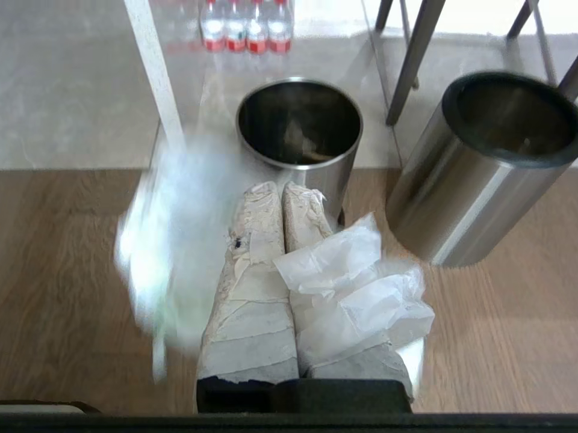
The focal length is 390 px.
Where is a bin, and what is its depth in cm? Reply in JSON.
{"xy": [505, 137], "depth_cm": 66.9}
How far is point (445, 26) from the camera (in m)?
1.232
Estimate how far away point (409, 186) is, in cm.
75.2
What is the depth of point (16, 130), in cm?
106.4
